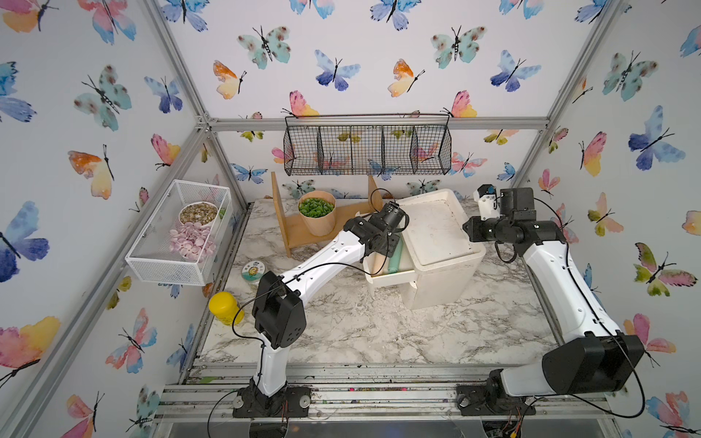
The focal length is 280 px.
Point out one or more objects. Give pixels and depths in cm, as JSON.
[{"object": "round green tin", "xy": [253, 271], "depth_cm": 92.1}]
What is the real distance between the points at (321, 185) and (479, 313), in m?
0.805
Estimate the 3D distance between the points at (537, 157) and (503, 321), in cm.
62.7
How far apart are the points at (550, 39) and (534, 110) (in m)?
0.211
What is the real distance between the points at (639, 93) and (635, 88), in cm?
1.6
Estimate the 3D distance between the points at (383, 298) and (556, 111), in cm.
84.7
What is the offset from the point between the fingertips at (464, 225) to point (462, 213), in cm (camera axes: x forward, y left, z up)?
1.6, 0.2, 3.6
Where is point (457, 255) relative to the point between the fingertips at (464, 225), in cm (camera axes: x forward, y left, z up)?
-5.0, 3.9, -8.3
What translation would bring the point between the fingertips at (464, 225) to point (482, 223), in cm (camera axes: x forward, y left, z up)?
-10.9, -0.5, 0.4
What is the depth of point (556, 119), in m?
0.927
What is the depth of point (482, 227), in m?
0.697
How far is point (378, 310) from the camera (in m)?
0.925
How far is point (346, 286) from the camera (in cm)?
98.1
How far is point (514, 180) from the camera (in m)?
1.155
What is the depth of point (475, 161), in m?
1.108
